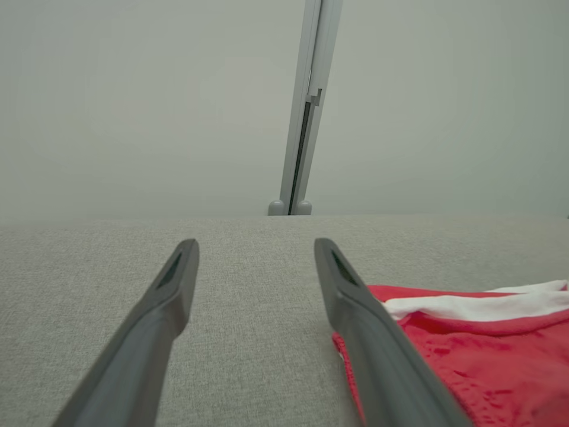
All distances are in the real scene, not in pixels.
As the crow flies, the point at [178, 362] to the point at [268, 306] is 3.2 inches.
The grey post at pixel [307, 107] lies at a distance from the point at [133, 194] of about 17.4 inches.
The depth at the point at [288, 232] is 14.5 inches.
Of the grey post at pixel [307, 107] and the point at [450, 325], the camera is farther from the grey post at pixel [307, 107].
